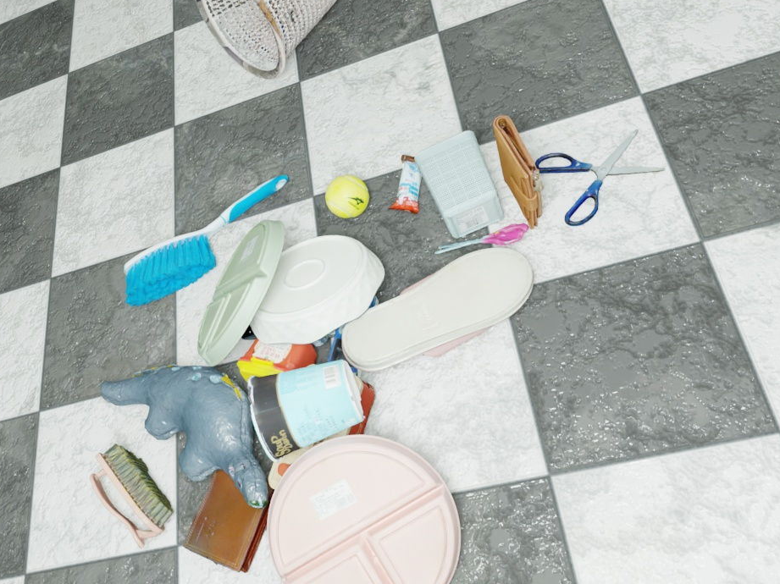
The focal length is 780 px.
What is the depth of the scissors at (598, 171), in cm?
106.5
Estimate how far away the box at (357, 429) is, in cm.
101.4
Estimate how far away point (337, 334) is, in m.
1.073
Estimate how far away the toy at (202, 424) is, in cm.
107.2
